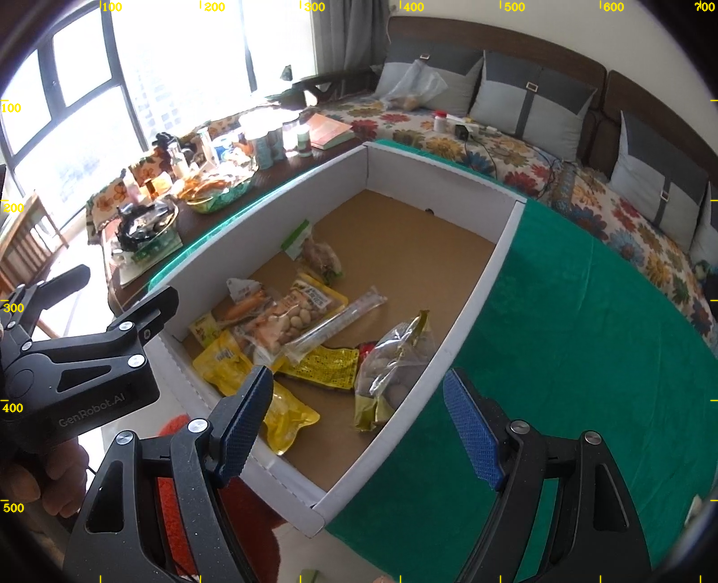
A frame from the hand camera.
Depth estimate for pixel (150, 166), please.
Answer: The depth is 83.8 cm.
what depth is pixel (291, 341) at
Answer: Close to 31.3 cm.
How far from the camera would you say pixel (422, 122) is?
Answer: It's 102.1 cm away.
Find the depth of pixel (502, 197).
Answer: Estimated at 36.6 cm.
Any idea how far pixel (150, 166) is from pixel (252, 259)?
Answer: Estimated: 98.5 cm.
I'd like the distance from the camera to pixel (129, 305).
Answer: It's 51.8 cm away.
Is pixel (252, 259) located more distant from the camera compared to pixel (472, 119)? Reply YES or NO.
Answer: NO.
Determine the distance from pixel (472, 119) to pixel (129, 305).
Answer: Approximately 151.2 cm.
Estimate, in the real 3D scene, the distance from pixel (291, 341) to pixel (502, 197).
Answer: roughly 37.0 cm
